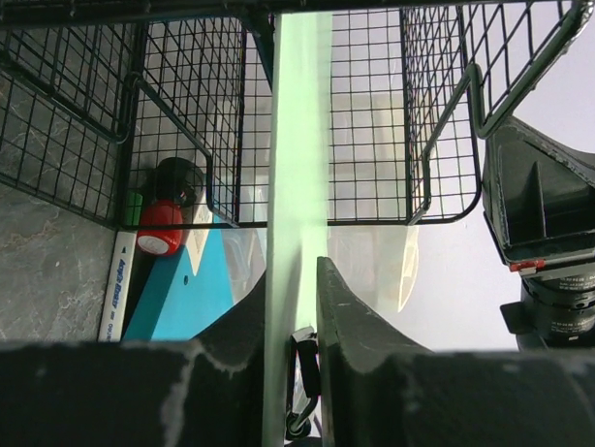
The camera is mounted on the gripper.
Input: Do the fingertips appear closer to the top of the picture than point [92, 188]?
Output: no
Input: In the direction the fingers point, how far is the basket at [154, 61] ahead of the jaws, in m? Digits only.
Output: 0.251
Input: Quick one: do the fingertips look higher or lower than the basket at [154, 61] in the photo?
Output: lower
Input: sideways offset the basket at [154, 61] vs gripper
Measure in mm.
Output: left 128
